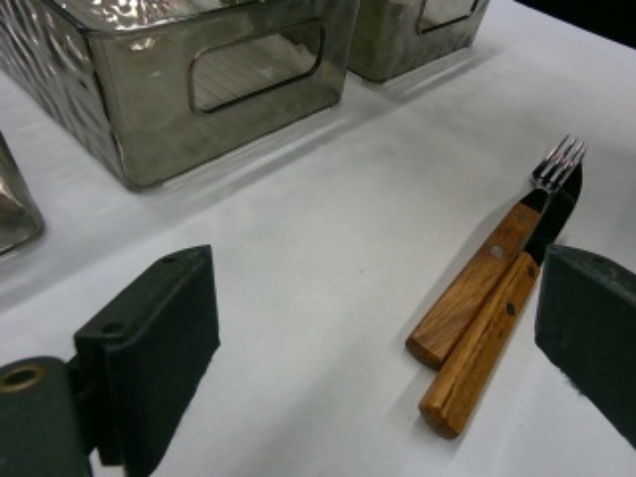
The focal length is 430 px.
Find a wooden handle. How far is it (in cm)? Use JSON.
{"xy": [448, 404], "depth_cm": 14.3}
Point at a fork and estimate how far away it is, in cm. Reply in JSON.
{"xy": [438, 330], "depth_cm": 16.7}
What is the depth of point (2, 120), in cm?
22.4
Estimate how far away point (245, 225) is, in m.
0.20
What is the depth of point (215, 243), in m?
0.19
